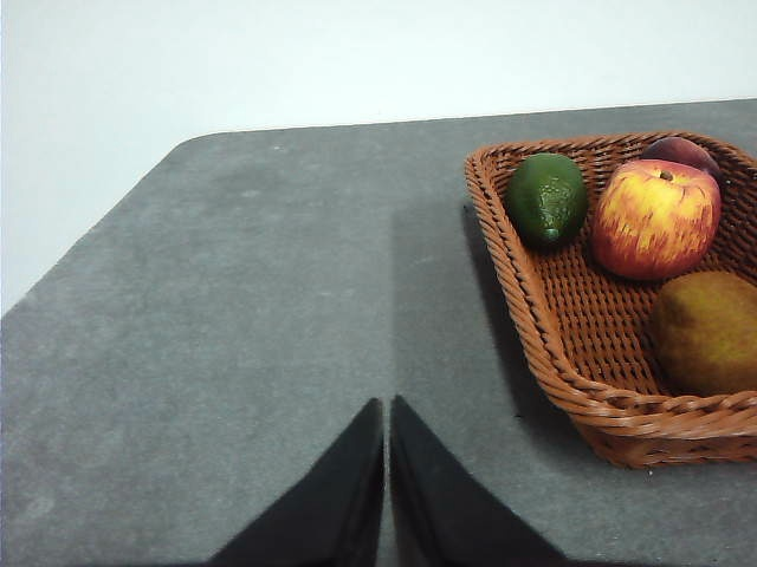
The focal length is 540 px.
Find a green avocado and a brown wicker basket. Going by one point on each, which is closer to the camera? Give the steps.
Green avocado: pixel (547, 196), depth ≈ 35.6 cm
Brown wicker basket: pixel (556, 343), depth ≈ 22.3 cm
Depths: 22.3 < 35.6
Answer: brown wicker basket
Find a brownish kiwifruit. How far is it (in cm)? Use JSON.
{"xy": [709, 332], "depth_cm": 23.9}
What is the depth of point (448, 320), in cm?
34.0
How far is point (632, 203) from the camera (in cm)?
31.0
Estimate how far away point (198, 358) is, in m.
0.323
